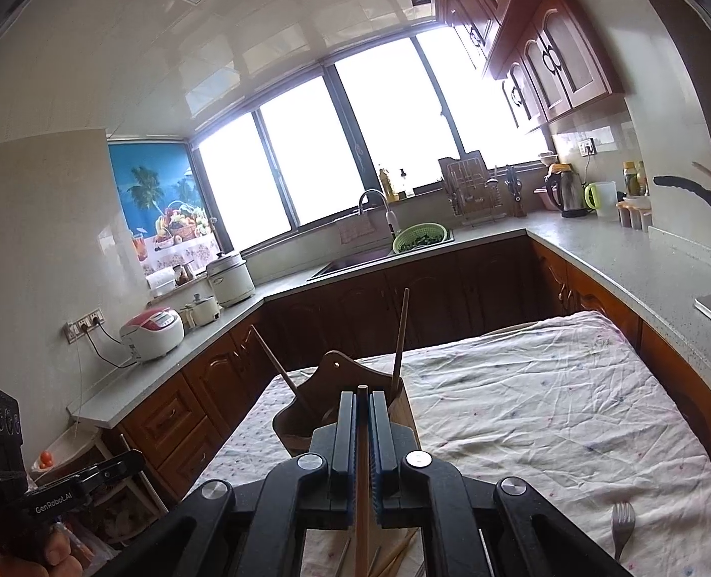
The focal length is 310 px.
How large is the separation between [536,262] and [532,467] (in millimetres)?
1146

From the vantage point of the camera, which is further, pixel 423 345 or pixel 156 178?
pixel 156 178

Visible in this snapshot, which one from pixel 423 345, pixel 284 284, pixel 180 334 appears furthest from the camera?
pixel 284 284

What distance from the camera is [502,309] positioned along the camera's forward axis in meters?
1.383

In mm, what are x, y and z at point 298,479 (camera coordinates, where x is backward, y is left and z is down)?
(-64, 14, 46)

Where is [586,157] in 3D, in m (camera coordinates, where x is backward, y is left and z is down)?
(-1.246, -1.258, -0.765)

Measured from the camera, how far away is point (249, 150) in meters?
2.263

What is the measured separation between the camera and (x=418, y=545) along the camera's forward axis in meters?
0.239

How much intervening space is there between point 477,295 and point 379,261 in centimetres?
50.2

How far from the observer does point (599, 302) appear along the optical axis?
0.618m

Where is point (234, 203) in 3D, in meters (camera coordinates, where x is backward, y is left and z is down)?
(-2.446, 1.026, -0.744)

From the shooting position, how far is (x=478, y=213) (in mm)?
1634

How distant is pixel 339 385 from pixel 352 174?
2.026m

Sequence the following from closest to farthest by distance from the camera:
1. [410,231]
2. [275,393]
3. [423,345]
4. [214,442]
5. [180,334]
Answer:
1. [275,393]
2. [214,442]
3. [180,334]
4. [423,345]
5. [410,231]

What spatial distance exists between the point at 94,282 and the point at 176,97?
1315 mm

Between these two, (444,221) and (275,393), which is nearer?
(275,393)

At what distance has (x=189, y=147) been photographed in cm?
228.0

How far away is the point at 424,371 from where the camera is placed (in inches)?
22.42

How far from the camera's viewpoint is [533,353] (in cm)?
49.0

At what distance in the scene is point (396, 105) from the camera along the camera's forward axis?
1902 mm

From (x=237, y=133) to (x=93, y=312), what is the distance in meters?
1.793

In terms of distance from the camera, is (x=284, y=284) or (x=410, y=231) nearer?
(x=410, y=231)

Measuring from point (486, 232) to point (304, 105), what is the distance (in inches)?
65.16
